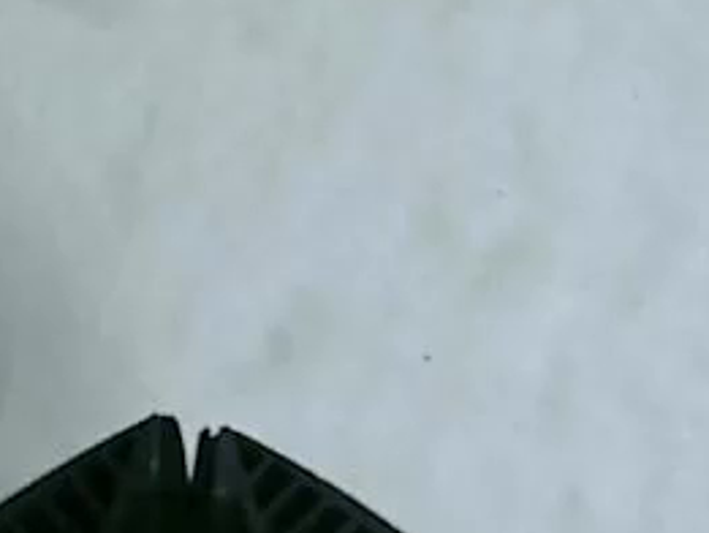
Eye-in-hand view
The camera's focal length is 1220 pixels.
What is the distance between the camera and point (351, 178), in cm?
Around 16.9 centimetres
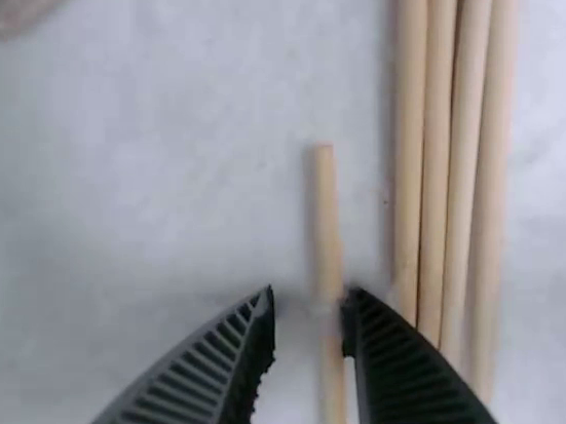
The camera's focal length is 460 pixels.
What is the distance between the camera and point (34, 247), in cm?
Around 13.2 centimetres
